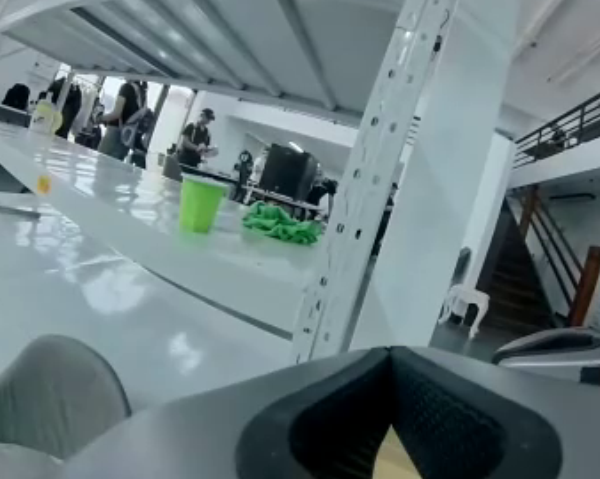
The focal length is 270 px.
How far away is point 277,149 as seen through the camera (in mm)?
2624

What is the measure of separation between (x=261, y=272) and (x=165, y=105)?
20.318 feet

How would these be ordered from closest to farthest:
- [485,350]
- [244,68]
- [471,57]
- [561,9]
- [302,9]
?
[302,9] < [471,57] < [244,68] < [485,350] < [561,9]

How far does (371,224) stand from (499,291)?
3723mm

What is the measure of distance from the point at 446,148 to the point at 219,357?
2.902 feet

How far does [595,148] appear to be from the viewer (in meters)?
2.114

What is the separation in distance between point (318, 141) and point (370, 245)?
561.2 cm

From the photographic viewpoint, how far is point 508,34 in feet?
1.745

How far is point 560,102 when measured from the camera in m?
3.285

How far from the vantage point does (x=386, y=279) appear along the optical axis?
71.1 centimetres

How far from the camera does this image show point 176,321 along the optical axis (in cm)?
88.2

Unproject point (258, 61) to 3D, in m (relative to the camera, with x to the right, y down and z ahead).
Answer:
(-0.143, -0.501, 0.697)

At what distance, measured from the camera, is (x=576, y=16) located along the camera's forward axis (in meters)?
2.098

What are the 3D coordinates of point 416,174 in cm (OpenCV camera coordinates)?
(30.9, -17.8, 66.5)

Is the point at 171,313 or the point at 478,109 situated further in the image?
the point at 171,313

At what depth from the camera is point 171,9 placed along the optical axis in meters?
0.500

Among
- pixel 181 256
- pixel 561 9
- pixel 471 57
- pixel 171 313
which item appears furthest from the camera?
pixel 561 9

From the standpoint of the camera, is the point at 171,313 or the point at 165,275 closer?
the point at 165,275

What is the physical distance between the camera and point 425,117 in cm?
64.5

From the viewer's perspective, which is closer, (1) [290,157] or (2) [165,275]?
(2) [165,275]

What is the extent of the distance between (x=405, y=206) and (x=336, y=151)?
5.009m

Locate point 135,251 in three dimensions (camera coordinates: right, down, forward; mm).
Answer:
(-224, 17, 362)

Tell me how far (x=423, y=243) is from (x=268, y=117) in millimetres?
5720
